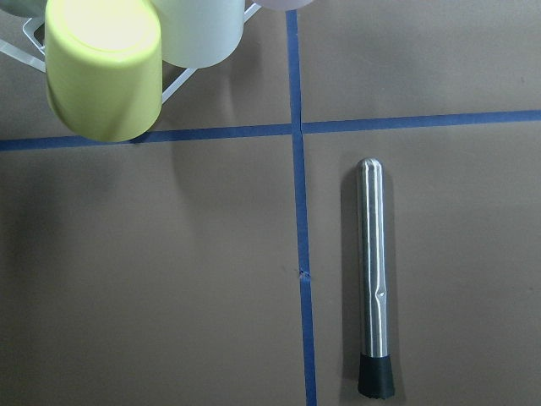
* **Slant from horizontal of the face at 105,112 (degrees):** 67
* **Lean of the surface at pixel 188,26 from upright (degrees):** 19
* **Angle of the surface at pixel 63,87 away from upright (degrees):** 33
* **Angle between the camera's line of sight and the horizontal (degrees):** 88
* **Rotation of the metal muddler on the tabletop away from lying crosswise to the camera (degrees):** 90
